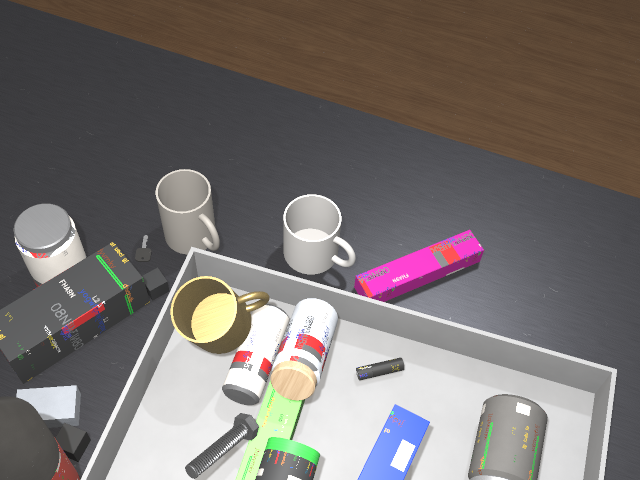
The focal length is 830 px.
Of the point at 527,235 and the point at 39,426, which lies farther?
the point at 527,235

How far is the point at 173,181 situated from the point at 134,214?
113 mm

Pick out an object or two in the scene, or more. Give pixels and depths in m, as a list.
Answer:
- bolt (224, 444): 1.024 m

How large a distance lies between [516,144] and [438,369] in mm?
1178

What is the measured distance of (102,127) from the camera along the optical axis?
1.387 metres

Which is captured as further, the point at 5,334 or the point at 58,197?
the point at 58,197

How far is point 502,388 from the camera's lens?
1.153 metres

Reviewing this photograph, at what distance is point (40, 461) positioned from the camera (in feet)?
2.840

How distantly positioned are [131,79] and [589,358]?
34.67 inches

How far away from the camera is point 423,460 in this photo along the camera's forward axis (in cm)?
109.3

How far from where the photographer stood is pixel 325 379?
3.775 feet

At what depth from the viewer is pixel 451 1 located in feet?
8.204

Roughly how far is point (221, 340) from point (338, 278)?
0.253m

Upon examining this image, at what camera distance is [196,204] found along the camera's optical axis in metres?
1.276

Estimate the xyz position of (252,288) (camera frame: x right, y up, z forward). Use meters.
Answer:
(-0.098, -0.070, 1.209)

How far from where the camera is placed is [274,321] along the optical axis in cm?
114.0

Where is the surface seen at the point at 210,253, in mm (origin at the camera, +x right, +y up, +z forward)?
(-154, -19, 1171)

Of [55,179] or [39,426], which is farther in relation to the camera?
[55,179]
